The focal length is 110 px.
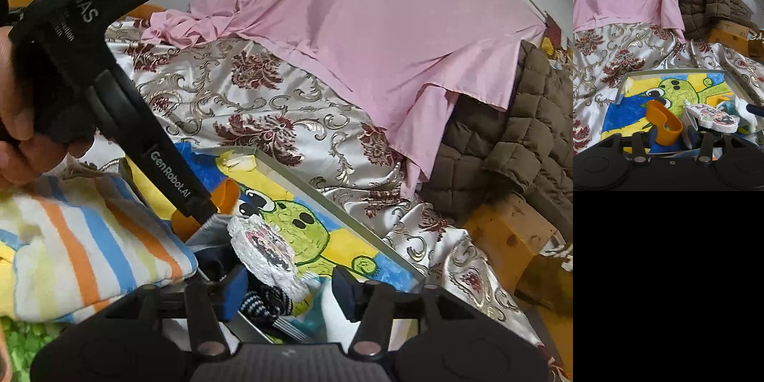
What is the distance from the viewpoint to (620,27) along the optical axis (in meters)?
0.430

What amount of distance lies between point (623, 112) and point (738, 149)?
238 mm

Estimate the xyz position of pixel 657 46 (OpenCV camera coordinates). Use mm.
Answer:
(-50, -211, 440)

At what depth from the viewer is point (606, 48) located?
372 mm

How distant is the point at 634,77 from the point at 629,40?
177 millimetres

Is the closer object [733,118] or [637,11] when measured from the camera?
[733,118]

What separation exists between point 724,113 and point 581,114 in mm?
316

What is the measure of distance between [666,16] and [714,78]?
0.450 meters

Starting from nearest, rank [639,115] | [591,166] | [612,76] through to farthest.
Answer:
[591,166], [639,115], [612,76]

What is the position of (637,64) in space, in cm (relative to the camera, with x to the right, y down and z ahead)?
(-11.0, -11.0, 37.1)

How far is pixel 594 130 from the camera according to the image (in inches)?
7.70

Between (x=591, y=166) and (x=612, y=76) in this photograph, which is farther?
(x=612, y=76)

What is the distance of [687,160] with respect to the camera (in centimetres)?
5.9

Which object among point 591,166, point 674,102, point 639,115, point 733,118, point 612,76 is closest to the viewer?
point 591,166

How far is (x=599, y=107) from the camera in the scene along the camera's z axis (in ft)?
0.834

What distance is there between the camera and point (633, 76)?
0.343 meters

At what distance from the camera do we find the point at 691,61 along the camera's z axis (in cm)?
50.1

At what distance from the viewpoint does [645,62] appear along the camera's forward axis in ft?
1.286

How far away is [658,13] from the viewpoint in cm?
58.0

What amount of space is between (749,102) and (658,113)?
0.252 metres

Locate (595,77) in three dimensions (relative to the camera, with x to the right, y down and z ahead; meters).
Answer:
(-0.238, -0.061, 0.297)

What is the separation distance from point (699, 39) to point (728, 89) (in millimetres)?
425

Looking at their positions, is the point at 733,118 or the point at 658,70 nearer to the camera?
the point at 733,118
